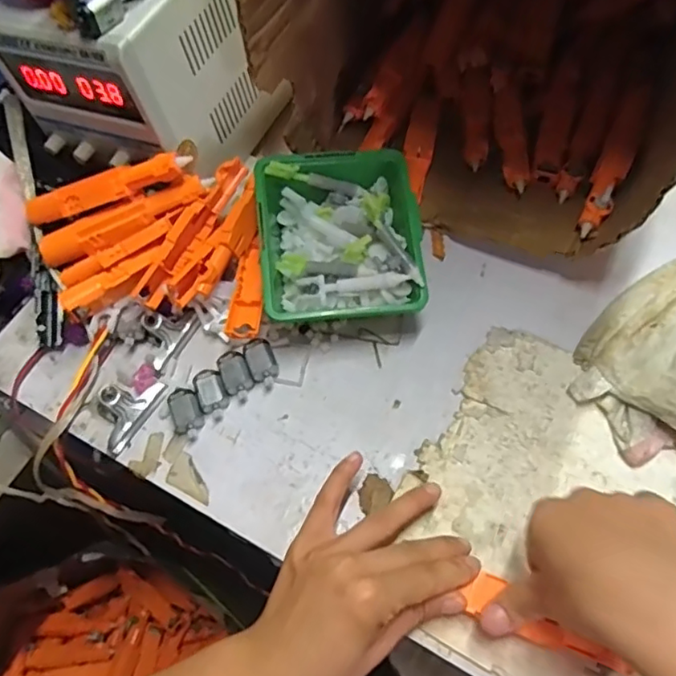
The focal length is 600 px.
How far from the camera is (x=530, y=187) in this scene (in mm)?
461

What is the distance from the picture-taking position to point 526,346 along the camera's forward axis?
42.1 cm

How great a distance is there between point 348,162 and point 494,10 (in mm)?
205

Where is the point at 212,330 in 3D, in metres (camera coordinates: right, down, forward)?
(-0.089, -0.005, 0.424)

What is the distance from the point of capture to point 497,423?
39.7cm

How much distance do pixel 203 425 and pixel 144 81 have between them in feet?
0.72

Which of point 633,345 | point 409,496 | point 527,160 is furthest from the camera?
point 527,160

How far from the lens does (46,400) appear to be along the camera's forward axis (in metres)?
0.41

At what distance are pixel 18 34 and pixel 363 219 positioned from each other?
0.804 feet

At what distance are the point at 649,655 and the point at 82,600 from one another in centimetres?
72.2

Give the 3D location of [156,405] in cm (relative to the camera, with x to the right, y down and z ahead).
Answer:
(-12.5, 4.6, 41.0)

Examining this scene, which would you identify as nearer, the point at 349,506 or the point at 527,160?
the point at 349,506

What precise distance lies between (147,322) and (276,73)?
19.8 centimetres

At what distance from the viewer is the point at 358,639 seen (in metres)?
0.30

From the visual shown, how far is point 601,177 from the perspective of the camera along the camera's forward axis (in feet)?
1.38

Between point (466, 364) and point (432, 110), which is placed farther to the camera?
point (432, 110)

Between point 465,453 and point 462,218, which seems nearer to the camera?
point 465,453

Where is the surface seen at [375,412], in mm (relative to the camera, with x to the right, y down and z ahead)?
(25, 51, 405)

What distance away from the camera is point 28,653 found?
70.9 cm

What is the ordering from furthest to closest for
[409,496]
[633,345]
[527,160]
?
[527,160] > [633,345] > [409,496]

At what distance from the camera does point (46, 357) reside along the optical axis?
1.405 ft

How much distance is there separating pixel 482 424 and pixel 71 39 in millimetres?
351

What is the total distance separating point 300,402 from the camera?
41.2cm
